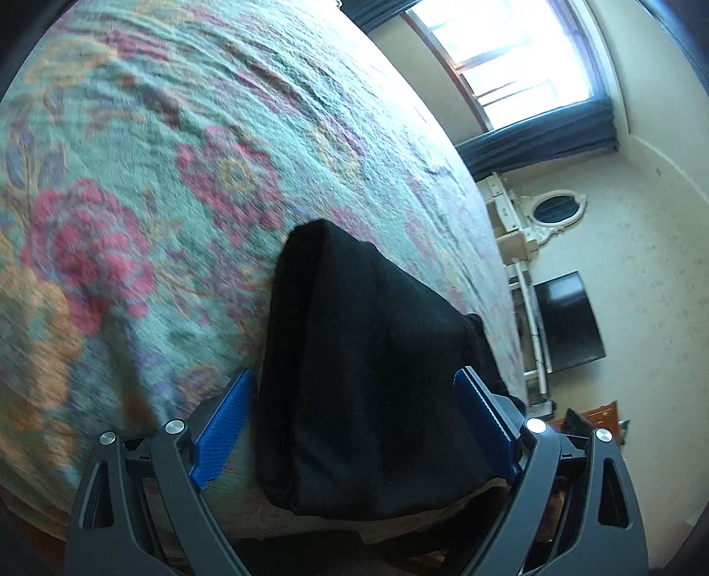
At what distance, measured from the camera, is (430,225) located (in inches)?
15.60

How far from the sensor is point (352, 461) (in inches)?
4.29

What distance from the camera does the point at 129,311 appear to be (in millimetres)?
74

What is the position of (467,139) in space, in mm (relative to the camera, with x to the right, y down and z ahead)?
(1410, -1973, 2776)

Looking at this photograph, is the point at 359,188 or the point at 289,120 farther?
the point at 359,188

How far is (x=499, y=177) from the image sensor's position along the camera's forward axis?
9.219 ft

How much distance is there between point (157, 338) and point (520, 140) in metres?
3.715

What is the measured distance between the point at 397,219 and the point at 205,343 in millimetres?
255

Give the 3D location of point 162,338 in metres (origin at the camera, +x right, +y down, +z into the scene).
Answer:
(-0.073, 0.016, 0.083)

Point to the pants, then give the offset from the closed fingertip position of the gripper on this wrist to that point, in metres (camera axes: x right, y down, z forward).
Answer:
[346,310], offset (-0.004, -0.027, 0.009)

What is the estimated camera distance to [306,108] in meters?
0.217

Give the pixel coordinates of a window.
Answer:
[510,53]

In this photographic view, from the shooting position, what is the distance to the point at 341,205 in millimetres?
212

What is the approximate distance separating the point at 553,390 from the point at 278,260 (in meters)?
2.399

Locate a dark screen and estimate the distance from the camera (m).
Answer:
[570,324], 1.660 m

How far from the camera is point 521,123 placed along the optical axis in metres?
2.289

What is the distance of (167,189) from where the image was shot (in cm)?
9.6

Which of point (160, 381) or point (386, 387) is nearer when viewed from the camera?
point (160, 381)

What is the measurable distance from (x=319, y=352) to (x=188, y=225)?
0.086 m

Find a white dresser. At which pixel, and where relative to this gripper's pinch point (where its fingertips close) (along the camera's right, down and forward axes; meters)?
(519,231), offset (1.601, -0.671, 2.107)

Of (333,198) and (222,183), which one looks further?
(333,198)
